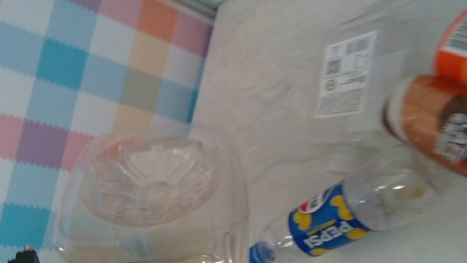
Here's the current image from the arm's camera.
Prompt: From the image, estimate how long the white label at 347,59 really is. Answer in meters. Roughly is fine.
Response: 0.08

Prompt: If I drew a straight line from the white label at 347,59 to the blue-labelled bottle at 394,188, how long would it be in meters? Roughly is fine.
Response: 0.15

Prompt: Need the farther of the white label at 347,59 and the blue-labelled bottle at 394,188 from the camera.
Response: white label

